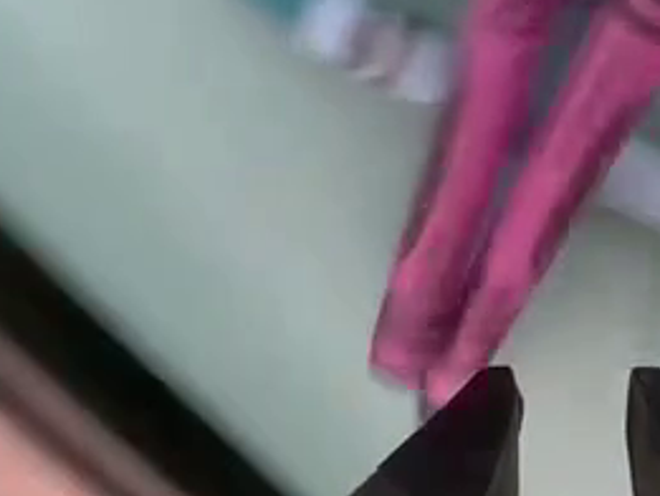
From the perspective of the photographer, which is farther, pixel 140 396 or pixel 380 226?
pixel 140 396

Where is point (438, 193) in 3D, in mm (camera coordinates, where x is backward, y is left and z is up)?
(-90, -12, 6)

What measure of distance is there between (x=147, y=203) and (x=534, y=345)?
54mm

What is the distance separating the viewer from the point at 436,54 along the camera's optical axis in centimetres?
8.6

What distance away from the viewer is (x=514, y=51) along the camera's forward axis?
0.077 meters

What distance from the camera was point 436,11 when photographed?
8.3 cm

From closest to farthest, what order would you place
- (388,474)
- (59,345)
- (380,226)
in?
(388,474), (380,226), (59,345)

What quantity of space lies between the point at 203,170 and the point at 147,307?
29 mm

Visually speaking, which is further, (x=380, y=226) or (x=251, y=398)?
(x=251, y=398)

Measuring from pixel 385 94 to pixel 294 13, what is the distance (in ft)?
0.042

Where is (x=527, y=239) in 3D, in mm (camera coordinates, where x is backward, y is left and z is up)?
(-86, -21, 1)

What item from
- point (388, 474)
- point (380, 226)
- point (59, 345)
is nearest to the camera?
point (388, 474)

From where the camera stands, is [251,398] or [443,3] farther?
[251,398]

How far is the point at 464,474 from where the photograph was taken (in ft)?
0.240

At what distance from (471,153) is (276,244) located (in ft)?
0.111

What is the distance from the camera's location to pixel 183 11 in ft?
0.313

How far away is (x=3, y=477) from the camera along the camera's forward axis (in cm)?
14.1

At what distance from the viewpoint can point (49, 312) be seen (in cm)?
12.8

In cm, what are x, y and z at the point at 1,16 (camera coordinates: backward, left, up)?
(-10.6, 3.8, 2.7)

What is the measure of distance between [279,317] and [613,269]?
0.047 m

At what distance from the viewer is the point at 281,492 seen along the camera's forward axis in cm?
14.2

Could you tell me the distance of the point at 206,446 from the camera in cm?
13.7

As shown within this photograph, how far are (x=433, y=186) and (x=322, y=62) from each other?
0.059 ft
